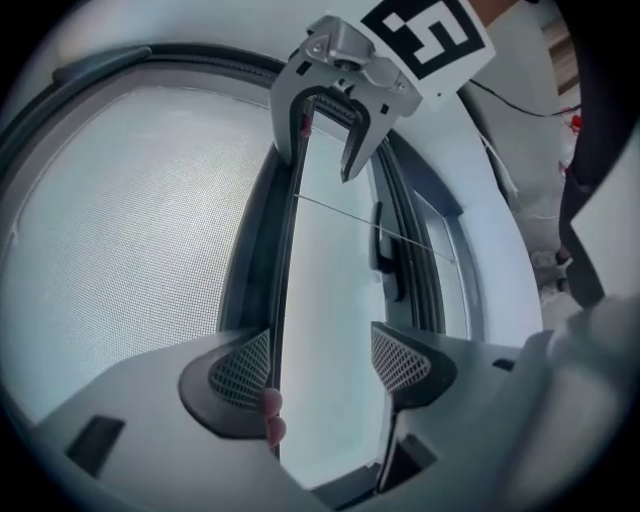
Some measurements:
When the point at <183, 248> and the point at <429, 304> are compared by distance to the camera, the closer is the point at <183, 248>.
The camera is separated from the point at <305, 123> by 6 in.
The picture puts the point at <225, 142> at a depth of 8 in.
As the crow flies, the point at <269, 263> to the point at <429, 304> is 10 in.
